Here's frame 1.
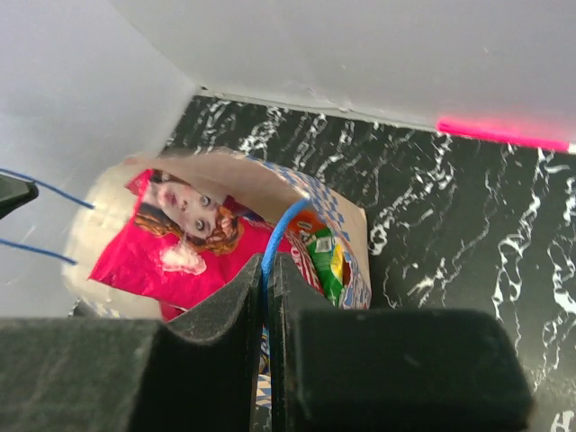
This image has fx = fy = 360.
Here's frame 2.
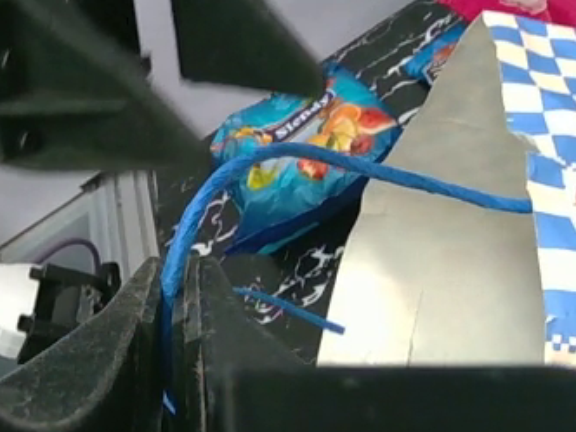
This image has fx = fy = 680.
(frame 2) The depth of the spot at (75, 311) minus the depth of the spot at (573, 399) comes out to 19.9 inches.
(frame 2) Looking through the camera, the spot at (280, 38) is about 11.0 inches away.
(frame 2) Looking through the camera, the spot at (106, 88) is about 8.5 inches away.
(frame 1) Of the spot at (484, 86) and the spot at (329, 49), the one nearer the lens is the spot at (484, 86).
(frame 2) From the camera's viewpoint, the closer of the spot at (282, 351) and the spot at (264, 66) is the spot at (282, 351).
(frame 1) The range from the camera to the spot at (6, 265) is 26.6 inches.
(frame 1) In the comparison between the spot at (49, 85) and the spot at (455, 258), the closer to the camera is the spot at (455, 258).
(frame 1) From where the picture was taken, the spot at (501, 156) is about 17.9 inches away.
